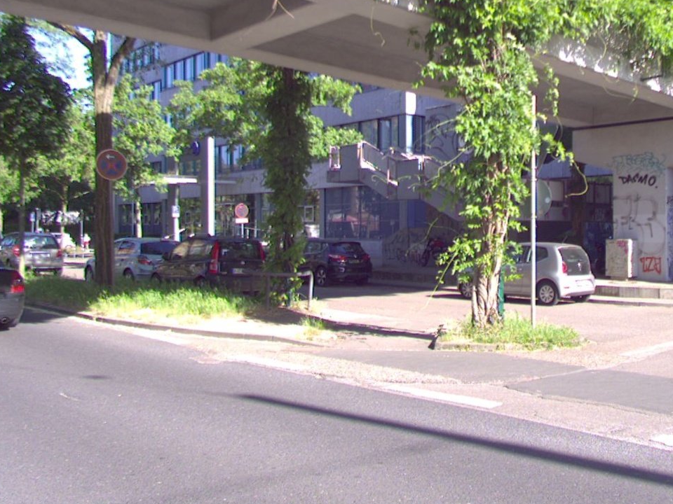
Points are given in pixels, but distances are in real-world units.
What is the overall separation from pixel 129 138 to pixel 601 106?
31708 millimetres

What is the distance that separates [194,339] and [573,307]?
9068mm

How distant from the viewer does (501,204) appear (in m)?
10.0

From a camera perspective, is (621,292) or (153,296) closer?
(153,296)

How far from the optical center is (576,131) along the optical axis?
19.9m

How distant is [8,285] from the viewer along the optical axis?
11.4 meters

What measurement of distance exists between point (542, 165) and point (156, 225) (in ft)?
203

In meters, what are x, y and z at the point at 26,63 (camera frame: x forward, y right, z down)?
(20.35, -8.41, -5.07)

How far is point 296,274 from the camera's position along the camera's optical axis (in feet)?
48.3

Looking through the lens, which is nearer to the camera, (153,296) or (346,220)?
(153,296)

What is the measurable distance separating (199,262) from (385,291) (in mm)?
7222

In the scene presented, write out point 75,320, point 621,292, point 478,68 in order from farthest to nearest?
point 621,292 > point 75,320 > point 478,68

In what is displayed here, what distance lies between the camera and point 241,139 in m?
32.1

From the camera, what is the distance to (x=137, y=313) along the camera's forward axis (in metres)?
13.2

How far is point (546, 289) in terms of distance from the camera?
1601 centimetres

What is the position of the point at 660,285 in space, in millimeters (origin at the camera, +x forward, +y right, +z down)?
(17305, 8386, 856)

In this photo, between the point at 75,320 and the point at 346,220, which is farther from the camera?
the point at 346,220

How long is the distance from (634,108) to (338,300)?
31.6 ft

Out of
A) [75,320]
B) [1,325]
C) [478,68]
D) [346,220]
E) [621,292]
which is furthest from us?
[346,220]

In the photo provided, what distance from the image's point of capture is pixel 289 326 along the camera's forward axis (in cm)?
1247

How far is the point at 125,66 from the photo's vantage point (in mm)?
17452

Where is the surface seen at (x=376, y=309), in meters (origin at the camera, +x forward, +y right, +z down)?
(16.14, 0.95, 1.27)

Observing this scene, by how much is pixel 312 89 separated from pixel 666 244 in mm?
10455
